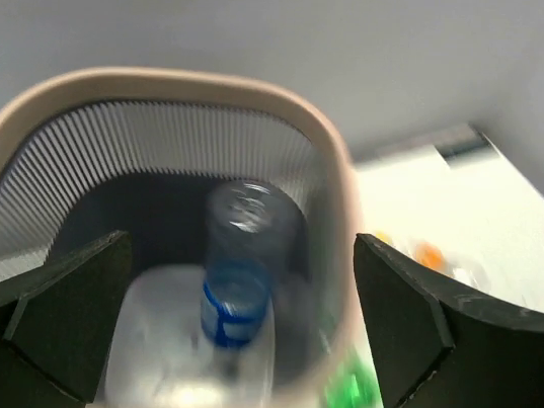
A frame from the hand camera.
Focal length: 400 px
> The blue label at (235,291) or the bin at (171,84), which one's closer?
The bin.
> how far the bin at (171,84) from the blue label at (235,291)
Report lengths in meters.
0.203 meters.
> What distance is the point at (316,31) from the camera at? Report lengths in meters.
0.482 meters.
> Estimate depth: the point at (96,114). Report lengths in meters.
0.339 meters.
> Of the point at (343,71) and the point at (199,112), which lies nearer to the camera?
The point at (199,112).
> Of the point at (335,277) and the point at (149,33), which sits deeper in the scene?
The point at (149,33).
